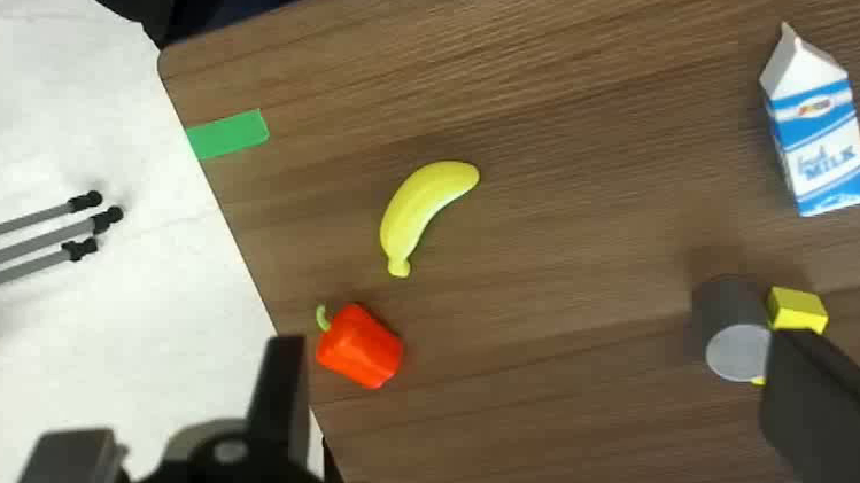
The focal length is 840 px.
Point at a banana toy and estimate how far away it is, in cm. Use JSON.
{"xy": [442, 179], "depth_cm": 56.2}
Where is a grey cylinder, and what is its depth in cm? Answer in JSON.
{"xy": [734, 326], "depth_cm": 52.0}
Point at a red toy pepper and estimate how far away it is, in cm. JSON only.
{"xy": [361, 351], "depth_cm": 61.0}
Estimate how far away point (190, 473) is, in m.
0.112
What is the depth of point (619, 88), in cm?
52.6
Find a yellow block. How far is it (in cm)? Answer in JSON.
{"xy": [795, 309], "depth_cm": 54.1}
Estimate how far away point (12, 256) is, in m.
1.456
